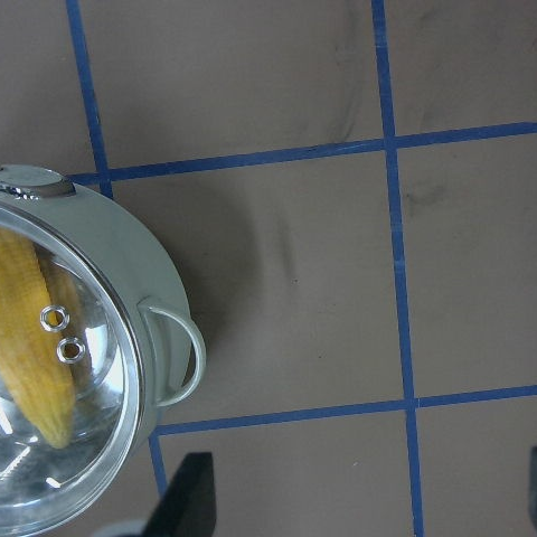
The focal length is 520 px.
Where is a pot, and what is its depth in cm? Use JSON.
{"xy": [84, 332], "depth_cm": 39.9}
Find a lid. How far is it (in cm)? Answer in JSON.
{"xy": [54, 375], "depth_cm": 38.9}
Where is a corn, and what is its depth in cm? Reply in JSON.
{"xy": [9, 297], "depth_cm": 36.8}
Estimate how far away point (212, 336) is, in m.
0.47
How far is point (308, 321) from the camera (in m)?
0.47
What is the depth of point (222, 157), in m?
0.44
